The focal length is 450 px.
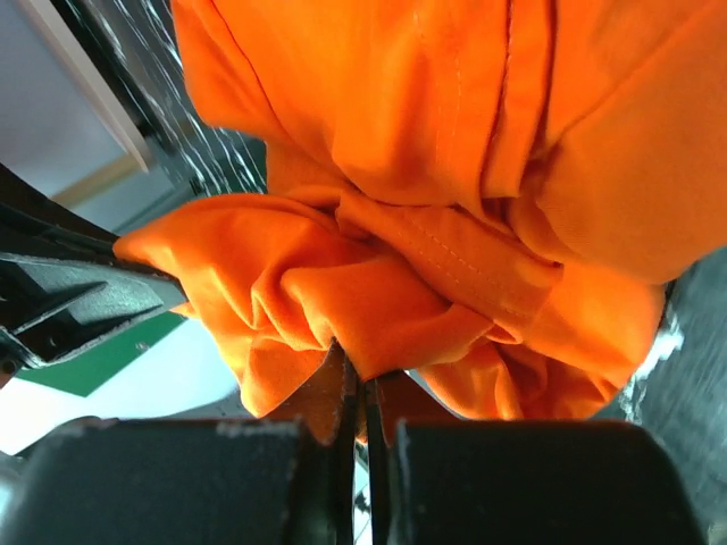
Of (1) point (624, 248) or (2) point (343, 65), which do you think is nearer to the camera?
(1) point (624, 248)

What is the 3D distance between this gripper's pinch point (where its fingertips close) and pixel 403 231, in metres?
0.037

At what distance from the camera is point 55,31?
1.512 feet

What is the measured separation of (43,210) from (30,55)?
554mm

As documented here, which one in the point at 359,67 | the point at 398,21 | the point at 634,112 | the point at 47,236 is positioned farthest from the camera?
the point at 47,236

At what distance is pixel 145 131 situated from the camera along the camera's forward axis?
0.562 metres

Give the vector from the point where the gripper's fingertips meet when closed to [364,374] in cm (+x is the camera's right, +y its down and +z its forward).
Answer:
(0.1, 0.2, -4.9)

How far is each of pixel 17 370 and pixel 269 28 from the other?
0.189 meters

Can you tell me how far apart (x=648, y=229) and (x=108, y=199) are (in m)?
0.691

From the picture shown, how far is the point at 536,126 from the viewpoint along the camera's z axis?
0.104m

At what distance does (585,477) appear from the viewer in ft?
0.101

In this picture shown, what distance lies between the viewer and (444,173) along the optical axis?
127mm

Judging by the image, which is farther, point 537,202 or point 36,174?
point 36,174

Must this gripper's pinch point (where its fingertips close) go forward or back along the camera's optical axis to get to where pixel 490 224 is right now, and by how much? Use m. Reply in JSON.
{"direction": "back", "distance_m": 0.021}

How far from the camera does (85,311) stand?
0.202 m

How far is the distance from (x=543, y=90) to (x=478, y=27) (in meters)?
0.021

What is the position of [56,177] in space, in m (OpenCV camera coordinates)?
(-0.464, -0.148, 0.654)

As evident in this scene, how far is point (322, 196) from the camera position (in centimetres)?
17.1

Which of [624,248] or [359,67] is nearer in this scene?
[624,248]

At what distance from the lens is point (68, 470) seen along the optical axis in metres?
0.031

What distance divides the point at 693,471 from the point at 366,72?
187 millimetres

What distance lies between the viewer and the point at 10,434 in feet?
2.310

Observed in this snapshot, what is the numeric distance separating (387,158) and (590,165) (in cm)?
5.6

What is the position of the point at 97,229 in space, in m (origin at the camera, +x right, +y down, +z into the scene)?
(-0.128, -0.022, 0.208)

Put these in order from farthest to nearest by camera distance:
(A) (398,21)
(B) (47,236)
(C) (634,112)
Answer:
(B) (47,236)
(A) (398,21)
(C) (634,112)

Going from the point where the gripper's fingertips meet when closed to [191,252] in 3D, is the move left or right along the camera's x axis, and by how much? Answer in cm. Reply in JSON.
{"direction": "left", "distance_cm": 6.5}

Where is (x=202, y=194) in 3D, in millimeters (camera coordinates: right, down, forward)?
(-210, -105, 563)
